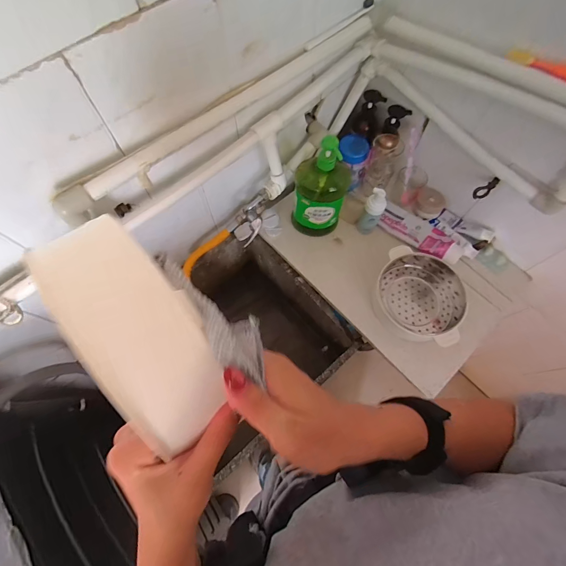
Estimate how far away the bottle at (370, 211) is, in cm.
75.9
